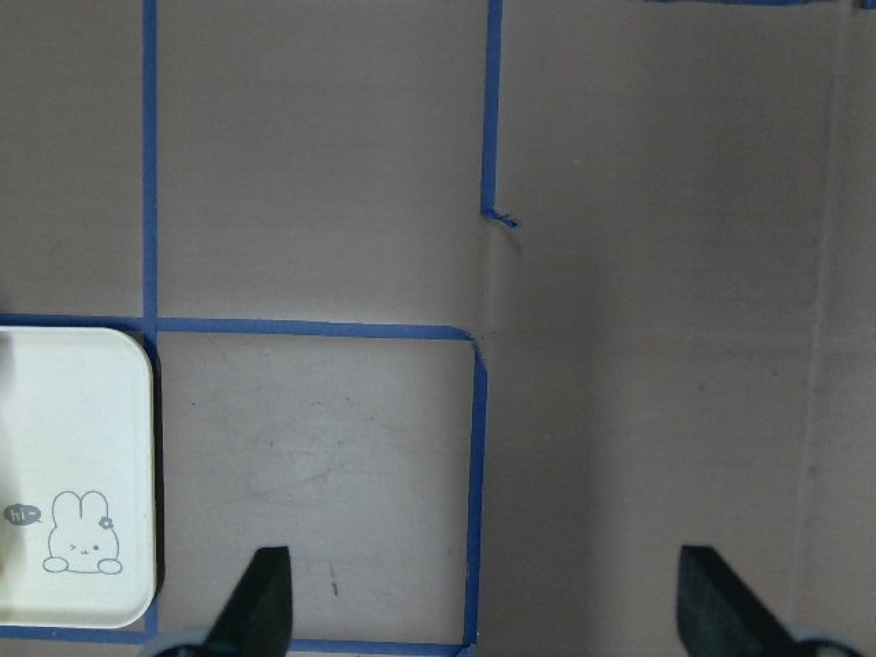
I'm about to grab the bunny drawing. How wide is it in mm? About 48 mm, judging by the image.
